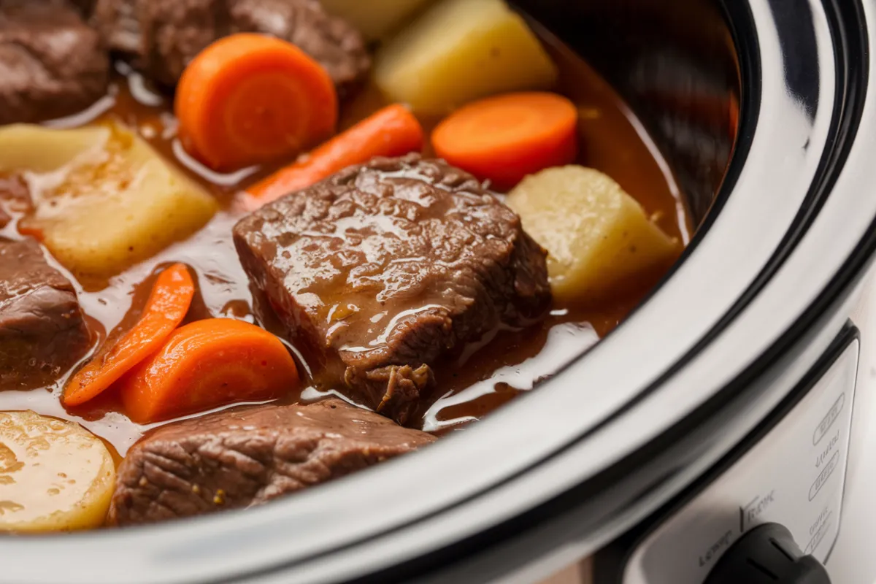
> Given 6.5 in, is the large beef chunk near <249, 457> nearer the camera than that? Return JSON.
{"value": false}
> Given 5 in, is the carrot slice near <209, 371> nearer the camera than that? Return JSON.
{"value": false}
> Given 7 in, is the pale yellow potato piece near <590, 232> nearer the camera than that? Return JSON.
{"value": false}
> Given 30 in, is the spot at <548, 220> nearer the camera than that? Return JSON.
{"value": true}
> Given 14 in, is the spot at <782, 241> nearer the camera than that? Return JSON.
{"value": true}
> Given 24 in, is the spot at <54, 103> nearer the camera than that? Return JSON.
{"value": true}
